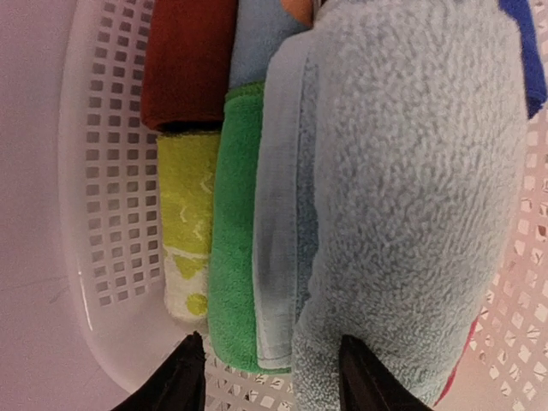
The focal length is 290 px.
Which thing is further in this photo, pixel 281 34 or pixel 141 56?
pixel 141 56

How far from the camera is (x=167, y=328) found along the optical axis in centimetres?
17.9

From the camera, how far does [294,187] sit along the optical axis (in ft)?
0.358

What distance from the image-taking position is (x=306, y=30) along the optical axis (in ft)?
0.427

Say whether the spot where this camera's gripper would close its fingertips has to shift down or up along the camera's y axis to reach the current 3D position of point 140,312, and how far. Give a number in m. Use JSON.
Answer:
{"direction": "down", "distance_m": 0.026}

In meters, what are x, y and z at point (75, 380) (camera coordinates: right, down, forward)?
(-0.139, 0.127, 0.147)

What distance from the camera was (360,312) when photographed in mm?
80

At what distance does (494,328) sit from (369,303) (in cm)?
9.5

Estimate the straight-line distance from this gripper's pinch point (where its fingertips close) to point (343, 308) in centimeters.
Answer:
3.1

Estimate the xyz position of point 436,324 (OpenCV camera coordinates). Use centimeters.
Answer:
(5.1, 3.8, 7.5)

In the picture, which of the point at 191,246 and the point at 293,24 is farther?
the point at 191,246

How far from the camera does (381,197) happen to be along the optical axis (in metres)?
0.071

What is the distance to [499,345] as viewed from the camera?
0.330 feet

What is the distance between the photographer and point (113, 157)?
0.524ft

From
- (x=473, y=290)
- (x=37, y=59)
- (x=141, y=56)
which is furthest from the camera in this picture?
(x=141, y=56)

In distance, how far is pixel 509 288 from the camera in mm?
104

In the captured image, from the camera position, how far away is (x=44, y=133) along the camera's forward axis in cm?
13.4

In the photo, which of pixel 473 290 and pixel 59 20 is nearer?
pixel 473 290

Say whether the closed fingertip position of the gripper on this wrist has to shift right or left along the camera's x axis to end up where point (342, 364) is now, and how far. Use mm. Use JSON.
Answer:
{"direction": "right", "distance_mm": 23}

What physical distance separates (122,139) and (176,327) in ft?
0.419

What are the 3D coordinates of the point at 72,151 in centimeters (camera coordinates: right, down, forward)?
(-11.4, -2.9, 13.9)

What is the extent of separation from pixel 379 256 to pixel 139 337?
171 mm

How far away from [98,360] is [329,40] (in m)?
0.220

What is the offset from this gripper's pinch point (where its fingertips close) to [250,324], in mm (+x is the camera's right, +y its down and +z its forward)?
(-11, 10, 44)

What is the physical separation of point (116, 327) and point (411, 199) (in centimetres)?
19.0

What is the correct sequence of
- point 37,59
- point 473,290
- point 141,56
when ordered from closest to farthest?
point 473,290, point 37,59, point 141,56

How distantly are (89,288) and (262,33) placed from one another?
180 mm
